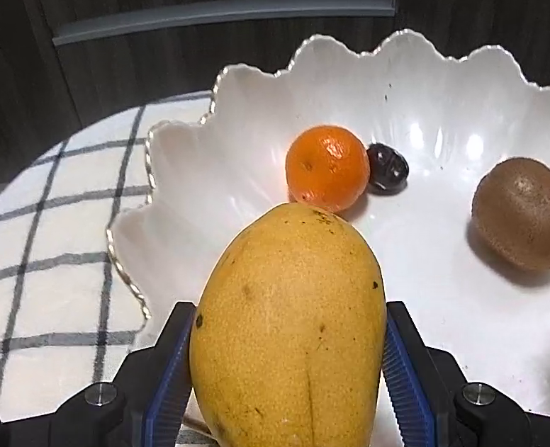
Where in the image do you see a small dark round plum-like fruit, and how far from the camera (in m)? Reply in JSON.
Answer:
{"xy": [385, 166], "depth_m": 0.243}

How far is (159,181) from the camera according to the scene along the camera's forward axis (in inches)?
7.95

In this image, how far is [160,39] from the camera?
0.665 m

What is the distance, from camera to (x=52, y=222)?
0.875 feet

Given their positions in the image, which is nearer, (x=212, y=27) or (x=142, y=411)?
(x=142, y=411)

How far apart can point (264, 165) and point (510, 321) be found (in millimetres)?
162

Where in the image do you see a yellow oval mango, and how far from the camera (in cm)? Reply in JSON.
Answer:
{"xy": [288, 351], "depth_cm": 9.3}

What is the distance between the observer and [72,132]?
2.648 ft

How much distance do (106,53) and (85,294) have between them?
1.934 feet

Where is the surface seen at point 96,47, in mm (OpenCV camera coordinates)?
(-312, -301, 667)

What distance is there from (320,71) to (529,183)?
0.479 ft

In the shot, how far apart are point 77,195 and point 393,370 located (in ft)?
0.836

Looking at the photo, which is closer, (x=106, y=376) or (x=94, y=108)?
(x=106, y=376)

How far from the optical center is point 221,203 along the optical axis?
230 millimetres

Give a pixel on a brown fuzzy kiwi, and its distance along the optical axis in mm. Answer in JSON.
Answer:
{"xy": [526, 225], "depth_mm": 188}

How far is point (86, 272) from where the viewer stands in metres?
0.239

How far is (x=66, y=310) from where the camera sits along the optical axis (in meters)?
0.223

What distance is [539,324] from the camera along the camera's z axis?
192 millimetres

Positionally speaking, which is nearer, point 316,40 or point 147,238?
point 147,238

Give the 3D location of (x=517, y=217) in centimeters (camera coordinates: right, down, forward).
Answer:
(11.9, -0.2, 19.1)
